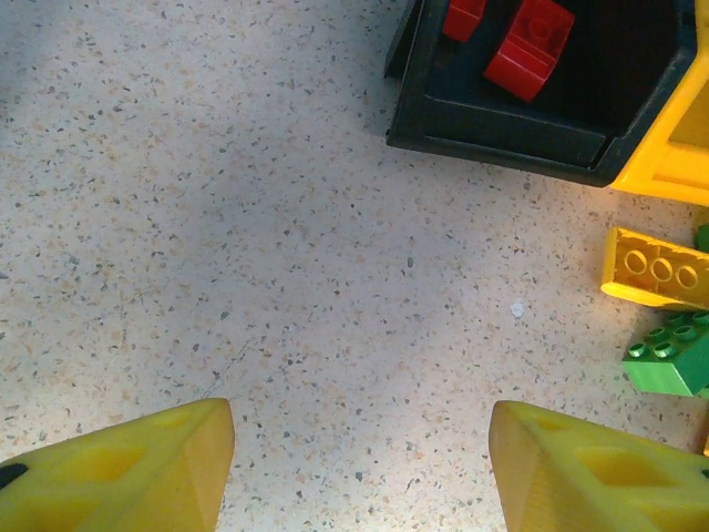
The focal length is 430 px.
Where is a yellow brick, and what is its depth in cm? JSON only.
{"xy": [656, 267], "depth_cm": 22.8}
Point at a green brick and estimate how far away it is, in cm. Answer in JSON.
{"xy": [670, 355], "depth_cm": 21.1}
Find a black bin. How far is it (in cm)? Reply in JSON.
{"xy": [521, 116], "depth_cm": 20.1}
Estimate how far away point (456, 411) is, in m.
0.21
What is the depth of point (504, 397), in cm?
21.9
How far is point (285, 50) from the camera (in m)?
0.23
